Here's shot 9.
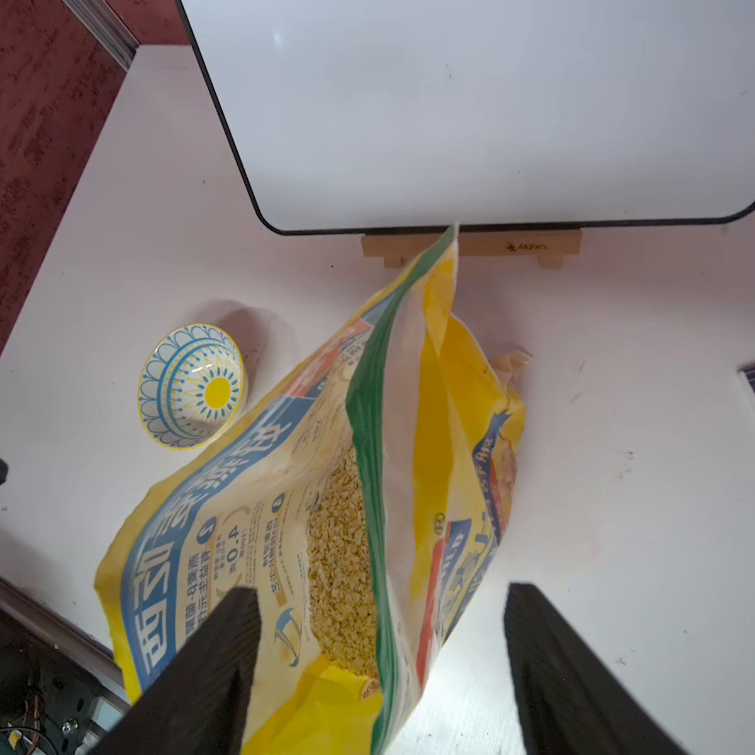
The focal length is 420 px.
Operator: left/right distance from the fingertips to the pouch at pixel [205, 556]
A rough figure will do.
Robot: Left by 8 cm
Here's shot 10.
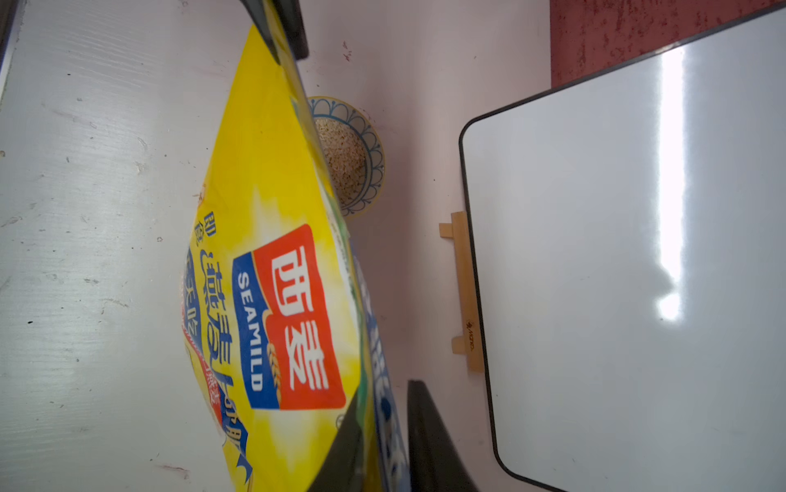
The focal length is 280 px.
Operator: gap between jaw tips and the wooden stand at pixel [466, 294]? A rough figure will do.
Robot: 28 cm
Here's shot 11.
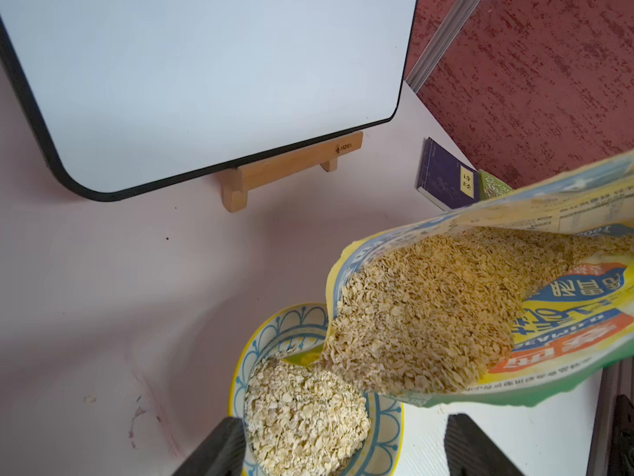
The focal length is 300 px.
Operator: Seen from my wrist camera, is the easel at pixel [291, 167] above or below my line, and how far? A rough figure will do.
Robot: Up by 3 cm
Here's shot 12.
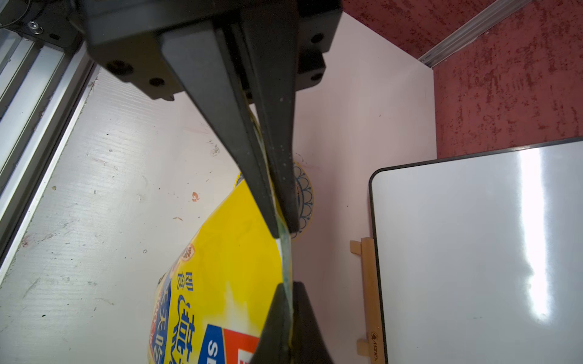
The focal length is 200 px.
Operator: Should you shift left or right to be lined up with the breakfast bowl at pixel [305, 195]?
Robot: Right
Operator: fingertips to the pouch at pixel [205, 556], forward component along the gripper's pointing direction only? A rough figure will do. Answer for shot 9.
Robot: 7 cm
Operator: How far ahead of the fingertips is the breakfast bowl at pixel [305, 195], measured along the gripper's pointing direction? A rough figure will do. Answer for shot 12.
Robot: 21 cm
